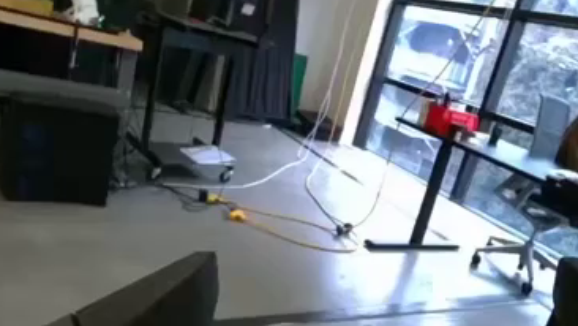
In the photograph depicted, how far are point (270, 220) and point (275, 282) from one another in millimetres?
742

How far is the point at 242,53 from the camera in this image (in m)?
3.368

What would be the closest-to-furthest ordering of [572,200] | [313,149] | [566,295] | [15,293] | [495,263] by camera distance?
[566,295], [15,293], [572,200], [495,263], [313,149]

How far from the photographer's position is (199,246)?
2.574 m

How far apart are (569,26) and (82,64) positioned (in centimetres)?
331.4

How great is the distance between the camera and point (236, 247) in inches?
104.02

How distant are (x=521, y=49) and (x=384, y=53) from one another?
5.241 feet

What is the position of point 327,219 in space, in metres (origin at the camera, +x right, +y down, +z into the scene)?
(0.258, 0.370, 3.337)

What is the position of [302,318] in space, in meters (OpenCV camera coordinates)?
(0.058, 0.652, 2.116)

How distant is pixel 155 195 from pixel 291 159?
174.5 centimetres

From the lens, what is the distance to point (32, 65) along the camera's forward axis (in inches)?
111.53

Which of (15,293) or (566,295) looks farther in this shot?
(15,293)

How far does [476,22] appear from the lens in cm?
418.3

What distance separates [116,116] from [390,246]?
1730mm

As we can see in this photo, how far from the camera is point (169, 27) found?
10.613 ft

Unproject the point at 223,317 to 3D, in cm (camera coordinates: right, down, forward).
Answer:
(-25.4, 60.6, 201.1)

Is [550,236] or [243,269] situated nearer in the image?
[243,269]

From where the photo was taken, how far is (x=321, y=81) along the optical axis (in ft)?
17.514

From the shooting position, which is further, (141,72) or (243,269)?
(141,72)

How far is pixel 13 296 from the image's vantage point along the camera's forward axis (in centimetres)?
186.5

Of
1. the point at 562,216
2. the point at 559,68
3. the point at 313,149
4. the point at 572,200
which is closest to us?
the point at 572,200

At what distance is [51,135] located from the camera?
2560 mm

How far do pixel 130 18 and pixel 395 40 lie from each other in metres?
2.940
